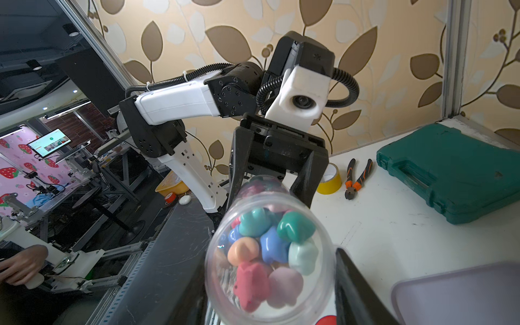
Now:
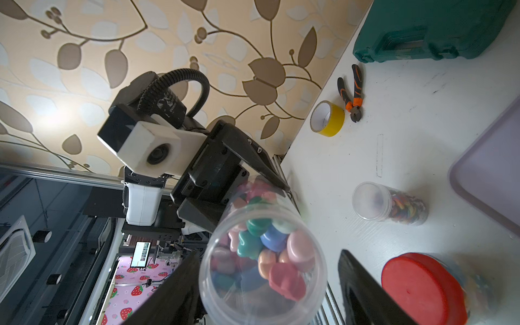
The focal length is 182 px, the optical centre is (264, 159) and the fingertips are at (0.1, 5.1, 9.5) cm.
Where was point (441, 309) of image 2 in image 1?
out of view
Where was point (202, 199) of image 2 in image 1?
[251, 147]
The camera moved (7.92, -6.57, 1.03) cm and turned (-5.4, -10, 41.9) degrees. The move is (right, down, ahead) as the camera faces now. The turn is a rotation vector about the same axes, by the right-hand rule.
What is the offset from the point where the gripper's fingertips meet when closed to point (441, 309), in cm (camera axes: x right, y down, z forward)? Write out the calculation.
Same point in image 1: out of view, so can't triangulate
Estimated depth ≈ 17.7 cm
Right of the camera ≈ 17.2 cm
Down from the camera ≈ 13.7 cm
From the fingertips = (right, down, depth) - fingertips = (17.2, 13.7, 17.7) - (0.1, 5.1, 9.5) = (17.1, 8.6, 8.2) cm
Between the fingers? no
